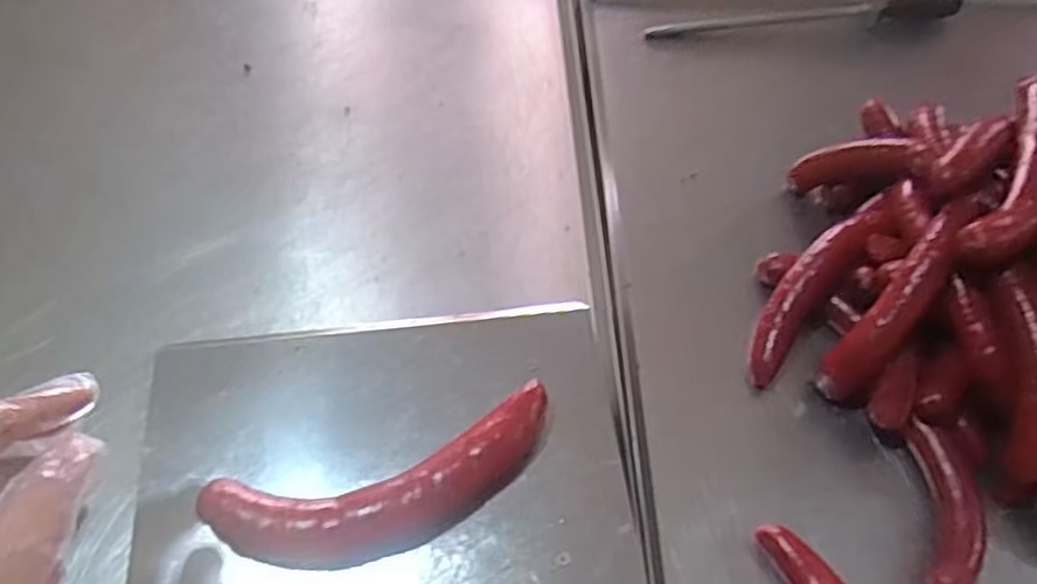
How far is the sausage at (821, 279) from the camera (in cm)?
77.6
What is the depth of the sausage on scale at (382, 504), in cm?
55.3
